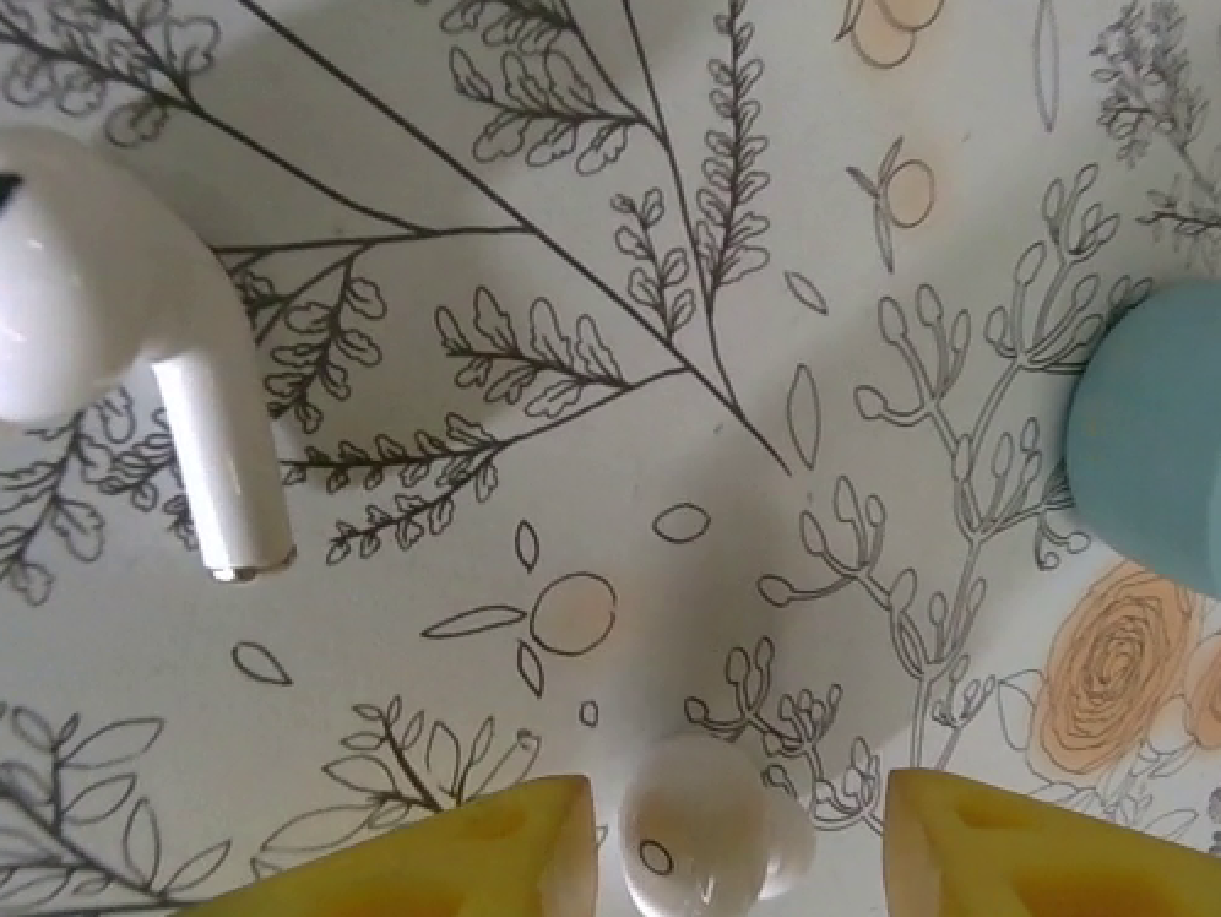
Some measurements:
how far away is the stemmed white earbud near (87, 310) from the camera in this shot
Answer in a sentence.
Its depth is about 5.4 cm.
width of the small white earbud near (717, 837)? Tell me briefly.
Around 1.8 cm, I'd say.
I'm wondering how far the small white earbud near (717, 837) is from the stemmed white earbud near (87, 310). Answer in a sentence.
I'd say 7.4 cm.
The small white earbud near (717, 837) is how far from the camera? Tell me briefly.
9.8 cm, roughly.
